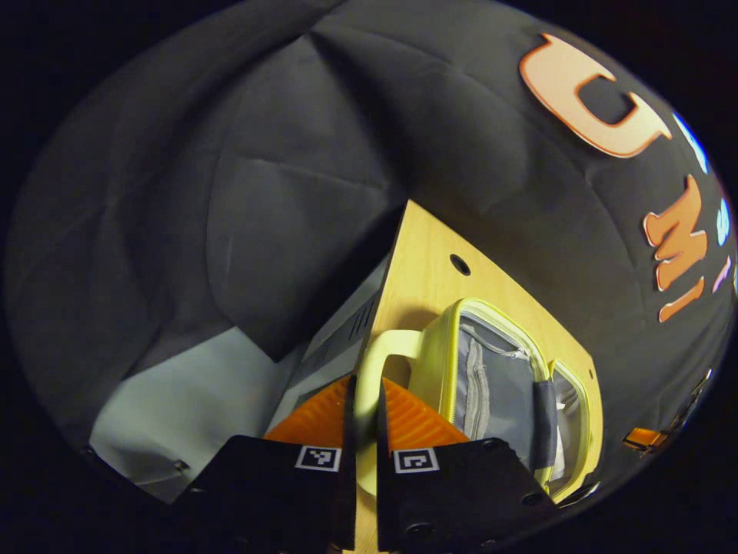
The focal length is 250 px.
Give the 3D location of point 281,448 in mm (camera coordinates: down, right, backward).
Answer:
(72, -32, -66)

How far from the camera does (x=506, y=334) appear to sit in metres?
0.286

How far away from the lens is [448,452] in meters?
0.066

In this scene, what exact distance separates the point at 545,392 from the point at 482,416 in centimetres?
13.3

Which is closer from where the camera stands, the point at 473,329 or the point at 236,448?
the point at 236,448

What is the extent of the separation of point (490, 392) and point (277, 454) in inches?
9.64

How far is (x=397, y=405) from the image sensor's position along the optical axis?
115 mm

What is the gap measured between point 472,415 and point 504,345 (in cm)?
13.1

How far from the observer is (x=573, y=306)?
51.1cm

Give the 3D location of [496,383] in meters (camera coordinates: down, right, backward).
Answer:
(0.141, 0.150, -0.235)

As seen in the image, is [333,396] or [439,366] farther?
[439,366]

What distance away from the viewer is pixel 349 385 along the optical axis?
0.129 meters

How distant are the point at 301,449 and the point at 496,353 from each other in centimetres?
27.7

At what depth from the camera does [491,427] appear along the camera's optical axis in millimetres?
188

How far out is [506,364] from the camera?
0.262 metres

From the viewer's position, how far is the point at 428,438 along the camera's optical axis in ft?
0.273

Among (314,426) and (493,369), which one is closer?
(314,426)

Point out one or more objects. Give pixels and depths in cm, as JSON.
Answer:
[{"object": "handle", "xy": [369, 369], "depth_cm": 13.2}]
